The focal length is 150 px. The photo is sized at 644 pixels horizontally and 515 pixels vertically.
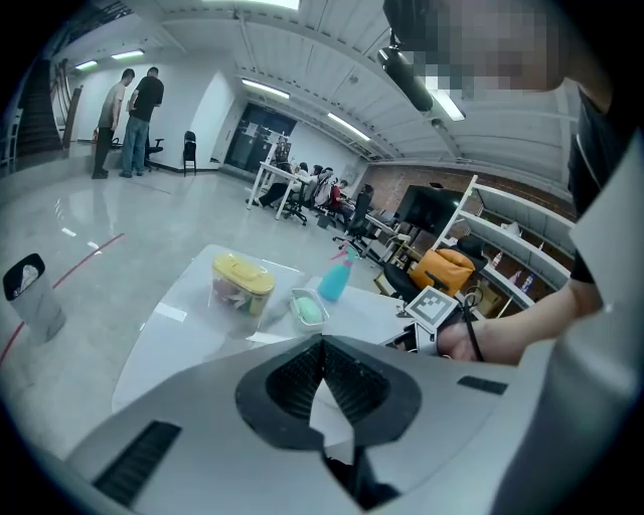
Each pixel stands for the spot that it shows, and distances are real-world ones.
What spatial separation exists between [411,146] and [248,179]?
16.155ft

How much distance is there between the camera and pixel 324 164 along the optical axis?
14.356ft

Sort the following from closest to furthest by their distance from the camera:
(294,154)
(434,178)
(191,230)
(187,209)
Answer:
(191,230) < (187,209) < (434,178) < (294,154)

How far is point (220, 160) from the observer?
401.5cm

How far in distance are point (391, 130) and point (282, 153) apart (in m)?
2.793

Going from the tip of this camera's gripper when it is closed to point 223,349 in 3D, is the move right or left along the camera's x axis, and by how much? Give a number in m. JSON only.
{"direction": "left", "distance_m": 0.179}

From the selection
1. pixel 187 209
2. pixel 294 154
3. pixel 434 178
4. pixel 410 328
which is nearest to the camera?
pixel 410 328

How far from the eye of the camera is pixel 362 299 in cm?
62.1

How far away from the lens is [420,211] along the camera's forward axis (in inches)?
83.09

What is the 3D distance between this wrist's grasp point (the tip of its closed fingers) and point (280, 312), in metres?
0.288

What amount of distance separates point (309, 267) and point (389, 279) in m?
0.806

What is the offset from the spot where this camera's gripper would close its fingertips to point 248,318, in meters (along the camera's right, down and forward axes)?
(-0.164, 0.075, 0.196)

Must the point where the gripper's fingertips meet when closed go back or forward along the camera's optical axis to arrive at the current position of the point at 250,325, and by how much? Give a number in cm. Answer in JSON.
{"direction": "forward", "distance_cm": 18.5}

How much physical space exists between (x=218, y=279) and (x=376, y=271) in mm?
2629

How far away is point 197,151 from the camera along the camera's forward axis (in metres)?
2.594

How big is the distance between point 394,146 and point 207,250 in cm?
490.0

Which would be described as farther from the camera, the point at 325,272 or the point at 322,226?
the point at 322,226

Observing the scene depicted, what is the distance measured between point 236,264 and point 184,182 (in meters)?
3.098

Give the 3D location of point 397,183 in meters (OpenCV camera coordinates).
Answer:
(2.027, -1.972, 3.397)

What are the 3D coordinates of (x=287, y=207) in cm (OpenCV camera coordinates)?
(-67.0, -112.5, 310.8)

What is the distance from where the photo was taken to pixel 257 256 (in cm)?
129.6

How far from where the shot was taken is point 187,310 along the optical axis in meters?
0.240

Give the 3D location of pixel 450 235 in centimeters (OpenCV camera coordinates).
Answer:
(212.8, -39.7, 199.8)

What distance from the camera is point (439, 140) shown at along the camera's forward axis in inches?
80.47

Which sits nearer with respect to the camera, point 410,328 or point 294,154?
point 410,328

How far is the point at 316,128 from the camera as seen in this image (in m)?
3.810

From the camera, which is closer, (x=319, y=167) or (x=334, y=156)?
(x=319, y=167)
